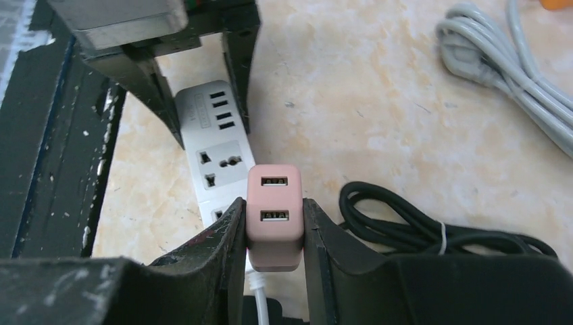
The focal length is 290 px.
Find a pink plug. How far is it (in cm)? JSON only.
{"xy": [273, 193], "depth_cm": 12.9}
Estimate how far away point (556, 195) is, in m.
0.239
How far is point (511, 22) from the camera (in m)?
0.231
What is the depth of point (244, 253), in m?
0.117
